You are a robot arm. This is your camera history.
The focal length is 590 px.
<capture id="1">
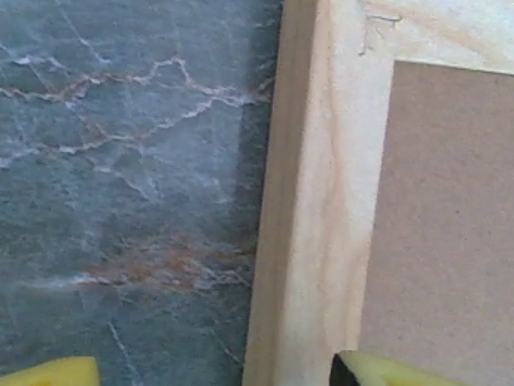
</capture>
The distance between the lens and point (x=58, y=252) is 10 cm.
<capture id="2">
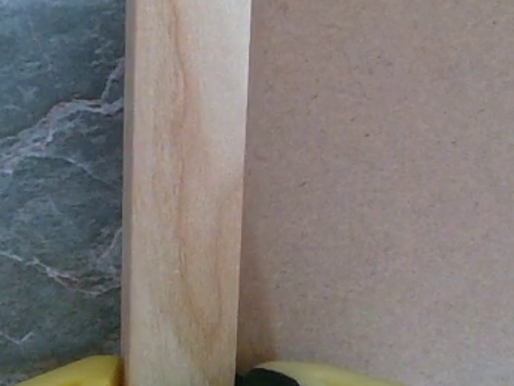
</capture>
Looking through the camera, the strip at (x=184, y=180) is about 8 cm away.
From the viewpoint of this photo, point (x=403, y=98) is 9 cm away.
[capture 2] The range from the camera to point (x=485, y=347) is 11 cm.
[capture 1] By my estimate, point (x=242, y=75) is 10 cm from the camera.
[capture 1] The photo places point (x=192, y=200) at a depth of 11 cm.
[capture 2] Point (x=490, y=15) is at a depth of 9 cm.
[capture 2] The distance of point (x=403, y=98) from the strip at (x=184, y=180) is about 4 cm.
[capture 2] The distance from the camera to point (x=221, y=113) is 8 cm.
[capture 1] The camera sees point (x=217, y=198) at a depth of 11 cm.
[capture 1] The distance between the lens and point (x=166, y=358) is 11 cm.
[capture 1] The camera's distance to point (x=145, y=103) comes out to 10 cm.
